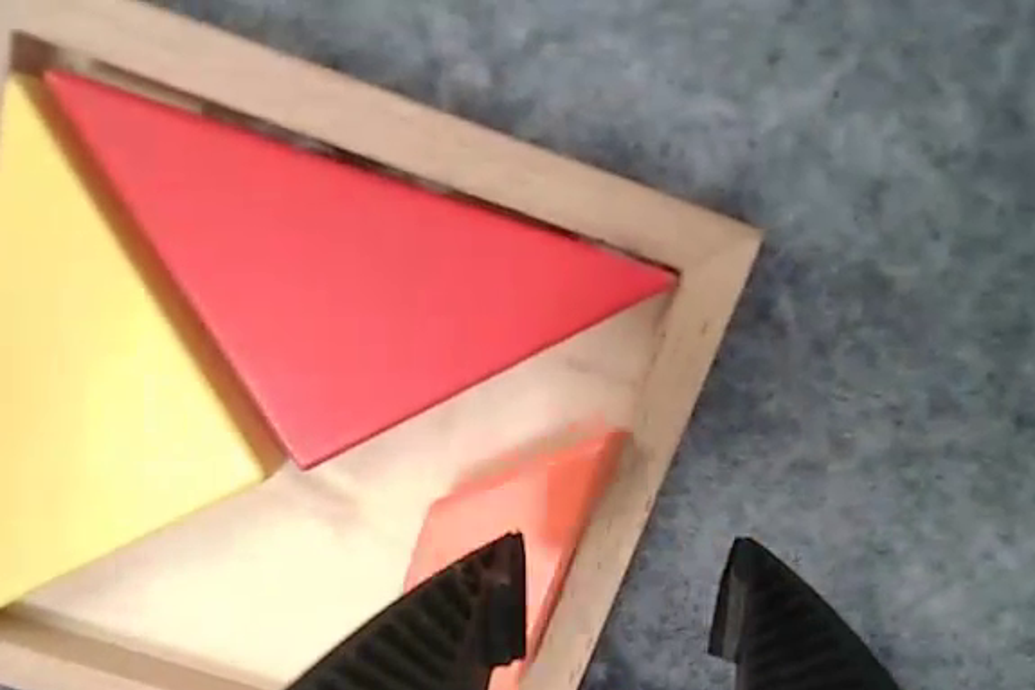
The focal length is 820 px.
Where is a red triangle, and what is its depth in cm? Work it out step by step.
Location: (344, 307)
Edges: (278, 439), (363, 169)
Size in pixels = sqrt((363 - 278)^2 + (439 - 169)^2) = 283 px
Physical size ≈ 4.5 cm
Depth = focal length * physical size / size in pixels = 820 * 4.5 / 283 = 13.0 cm
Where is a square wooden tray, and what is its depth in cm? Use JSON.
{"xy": [693, 345], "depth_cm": 12.6}
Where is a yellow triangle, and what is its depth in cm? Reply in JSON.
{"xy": [90, 415], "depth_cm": 13.2}
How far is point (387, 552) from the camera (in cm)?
14.8
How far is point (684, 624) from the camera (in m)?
0.153
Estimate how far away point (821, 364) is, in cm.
13.6
